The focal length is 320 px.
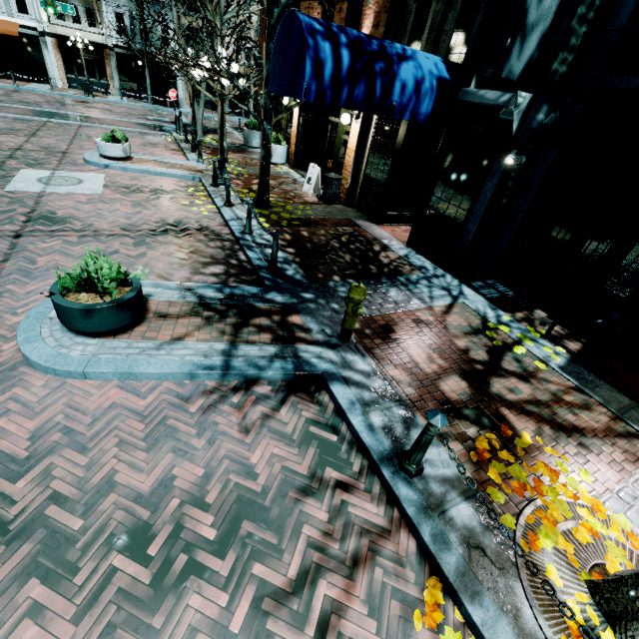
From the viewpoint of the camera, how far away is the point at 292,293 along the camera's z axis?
6039 millimetres

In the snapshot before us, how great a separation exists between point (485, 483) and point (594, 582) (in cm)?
105

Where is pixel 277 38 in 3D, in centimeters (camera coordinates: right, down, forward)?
(-84, -558, 635)

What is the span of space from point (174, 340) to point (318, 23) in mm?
5931

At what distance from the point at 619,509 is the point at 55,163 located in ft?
50.7

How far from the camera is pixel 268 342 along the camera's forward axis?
4809 millimetres

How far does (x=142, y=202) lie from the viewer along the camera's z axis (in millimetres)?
8891

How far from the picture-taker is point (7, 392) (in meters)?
3.57

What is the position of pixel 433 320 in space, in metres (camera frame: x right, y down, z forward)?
(2.19, 0.03, 6.12)

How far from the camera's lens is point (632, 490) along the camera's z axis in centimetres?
374

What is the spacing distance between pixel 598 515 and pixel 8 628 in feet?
17.1

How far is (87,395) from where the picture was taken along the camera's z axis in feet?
12.2

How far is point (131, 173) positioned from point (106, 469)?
1098 cm

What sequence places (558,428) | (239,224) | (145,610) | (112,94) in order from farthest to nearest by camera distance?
1. (112,94)
2. (239,224)
3. (558,428)
4. (145,610)

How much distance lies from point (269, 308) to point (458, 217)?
5265 mm

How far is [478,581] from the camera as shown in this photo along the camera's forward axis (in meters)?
2.73

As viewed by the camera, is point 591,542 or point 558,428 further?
point 558,428

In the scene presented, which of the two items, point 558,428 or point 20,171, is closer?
point 558,428

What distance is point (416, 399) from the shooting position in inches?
172

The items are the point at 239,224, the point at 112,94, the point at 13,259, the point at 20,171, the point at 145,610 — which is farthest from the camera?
the point at 112,94

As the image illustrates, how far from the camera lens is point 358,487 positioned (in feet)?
11.0

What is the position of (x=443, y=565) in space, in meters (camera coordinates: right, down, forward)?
(1.08, 2.14, 2.78)

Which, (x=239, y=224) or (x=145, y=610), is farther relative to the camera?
(x=239, y=224)
